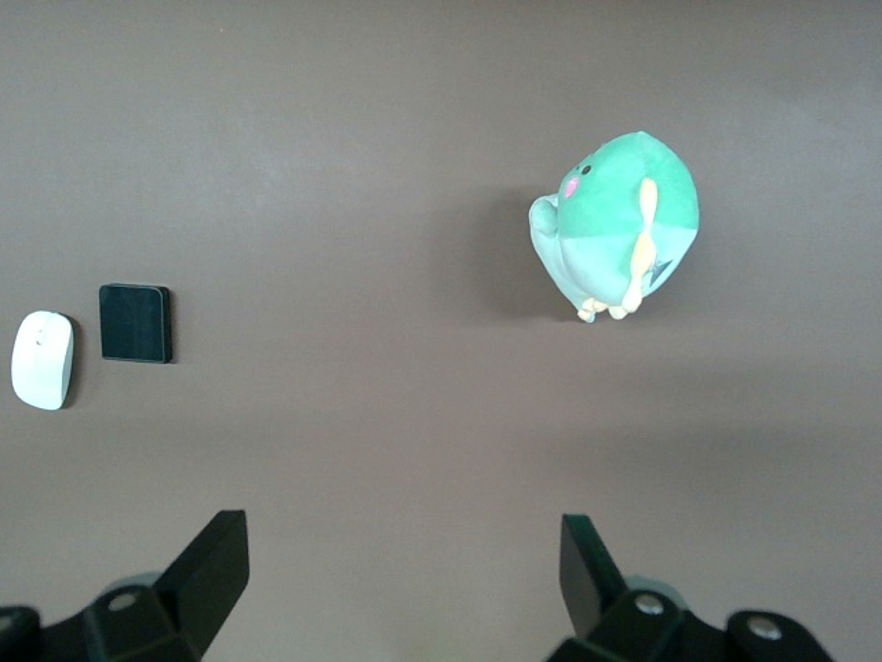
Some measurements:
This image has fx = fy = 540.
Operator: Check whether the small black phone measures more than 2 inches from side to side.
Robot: Yes.
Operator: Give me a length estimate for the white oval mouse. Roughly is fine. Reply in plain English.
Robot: Judging from the image, the white oval mouse is about 4 inches long.
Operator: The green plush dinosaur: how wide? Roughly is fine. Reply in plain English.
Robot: In reality, the green plush dinosaur is 4 inches wide.
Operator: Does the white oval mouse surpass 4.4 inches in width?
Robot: No.
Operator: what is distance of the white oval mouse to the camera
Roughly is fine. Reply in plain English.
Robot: In this image, the depth of the white oval mouse is roughly 23 inches.
